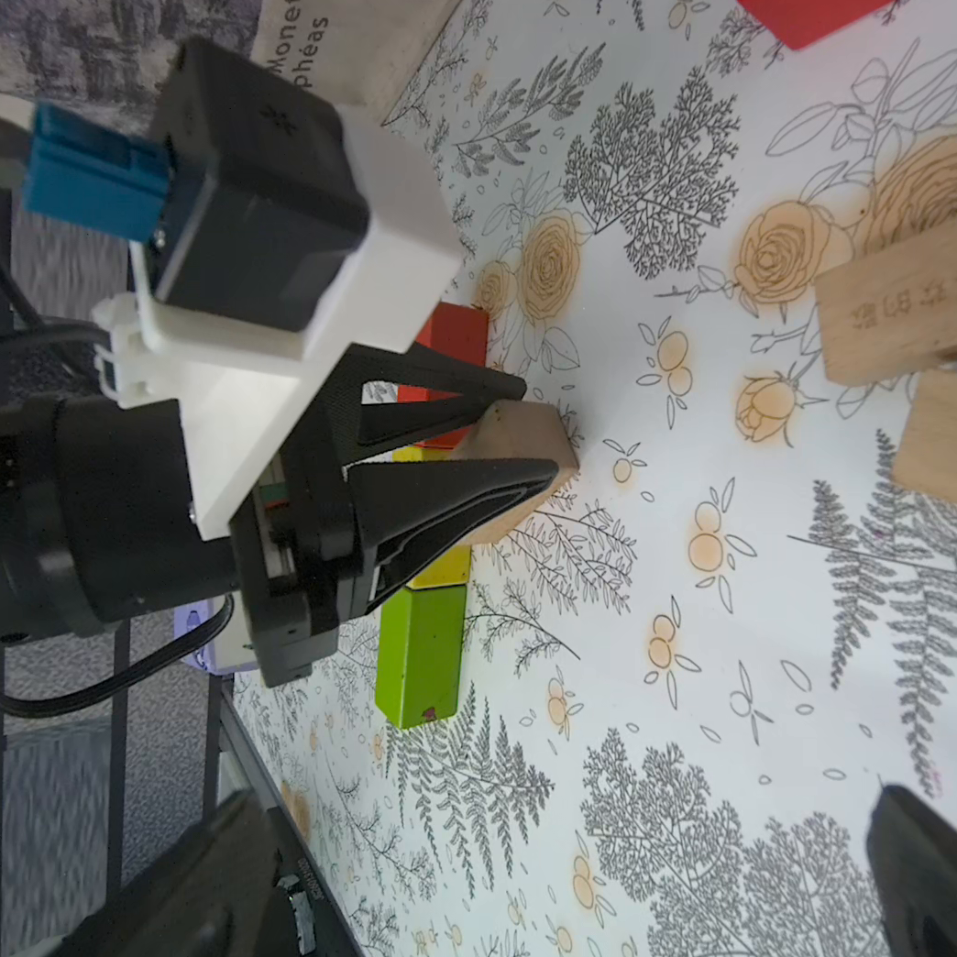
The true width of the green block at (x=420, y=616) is 3.8 centimeters.
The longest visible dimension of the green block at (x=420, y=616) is 6.0 centimeters.
